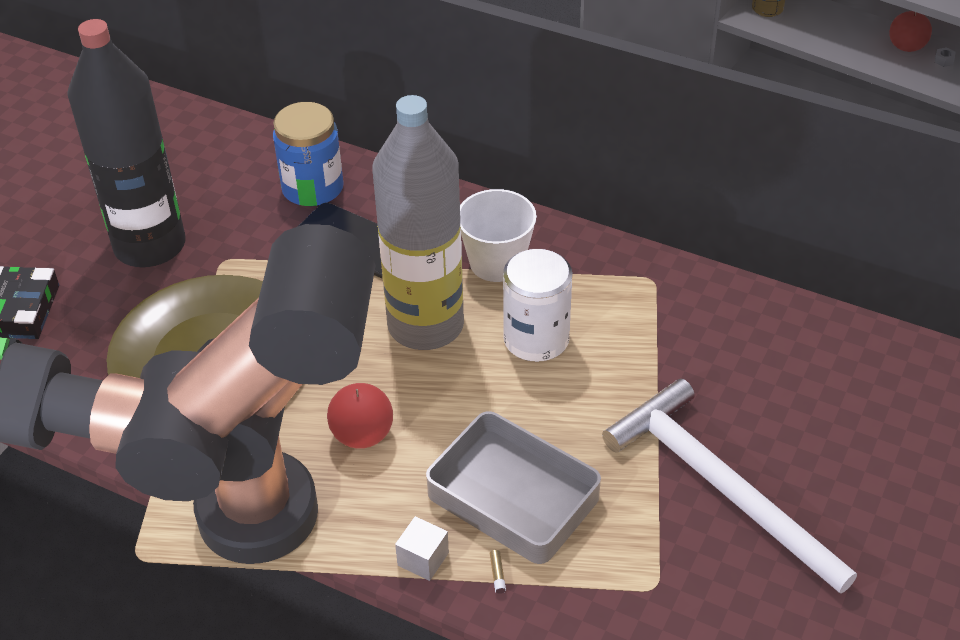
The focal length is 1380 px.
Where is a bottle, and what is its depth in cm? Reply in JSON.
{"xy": [125, 151], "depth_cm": 151.8}
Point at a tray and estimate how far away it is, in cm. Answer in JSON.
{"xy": [513, 486], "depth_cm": 141.3}
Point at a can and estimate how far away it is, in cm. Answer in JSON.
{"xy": [537, 304], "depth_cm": 146.0}
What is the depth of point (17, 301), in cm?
156.9
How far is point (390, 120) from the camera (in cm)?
194.9
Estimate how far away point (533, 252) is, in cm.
149.4
